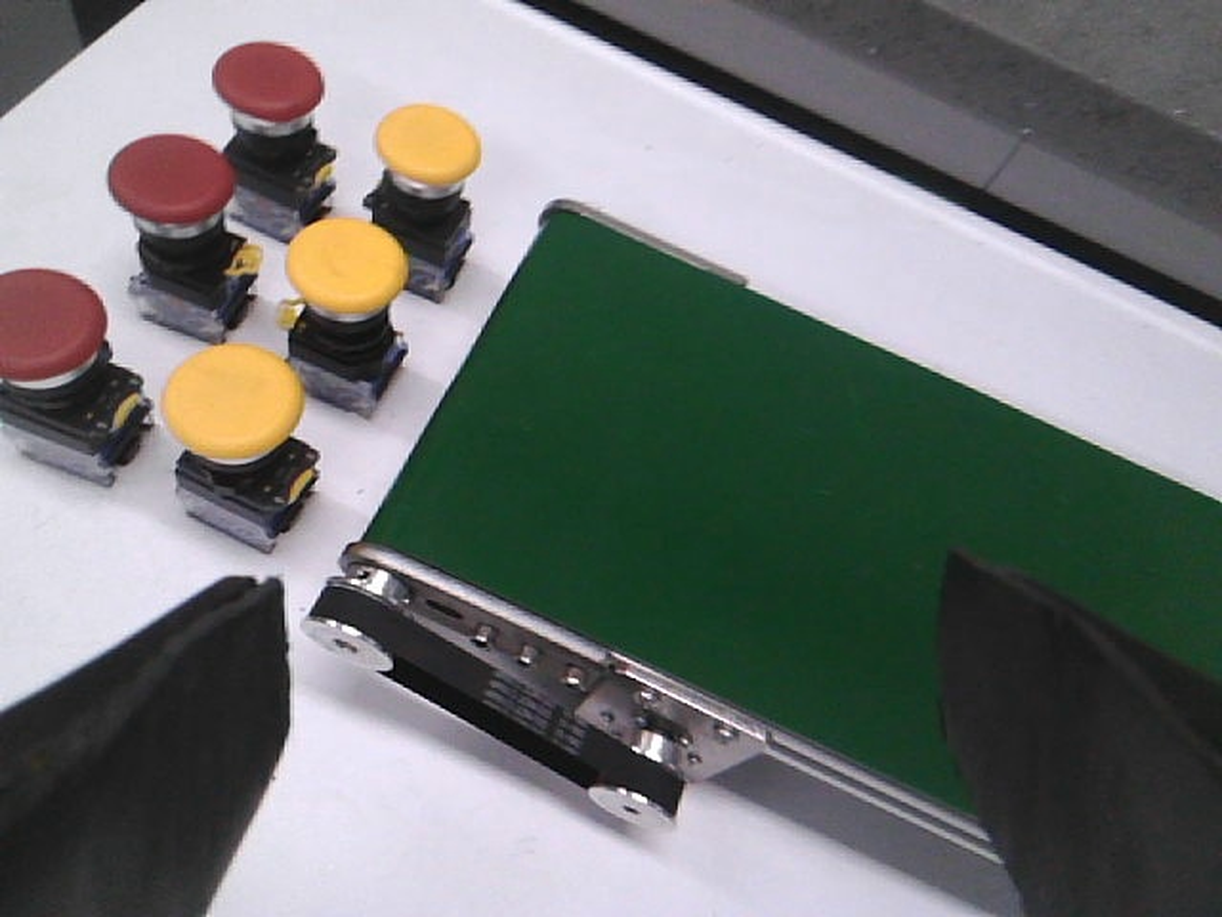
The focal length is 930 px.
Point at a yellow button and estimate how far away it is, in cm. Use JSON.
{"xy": [235, 400], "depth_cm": 27.2}
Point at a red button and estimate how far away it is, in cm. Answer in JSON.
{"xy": [167, 176], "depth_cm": 30.5}
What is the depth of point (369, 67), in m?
0.455
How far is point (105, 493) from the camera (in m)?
0.324
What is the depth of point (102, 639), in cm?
30.1
